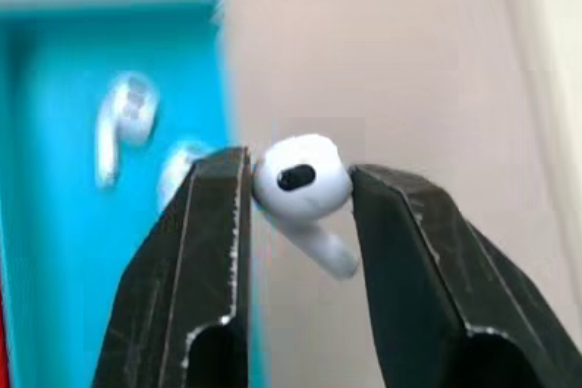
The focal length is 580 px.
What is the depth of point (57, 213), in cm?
17.1
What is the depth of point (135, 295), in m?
0.064
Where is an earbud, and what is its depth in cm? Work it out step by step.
Pixel: (301, 186)
Endpoints: (297, 137), (308, 255)
Apparent size = sqrt((308 - 297)**2 + (255 - 137)**2) = 119 px
True size ~ 2.2 cm
Depth = focal length * true size / apparent size = 580 * 2.2 / 119 = 10.7 cm
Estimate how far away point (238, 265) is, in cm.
6.7
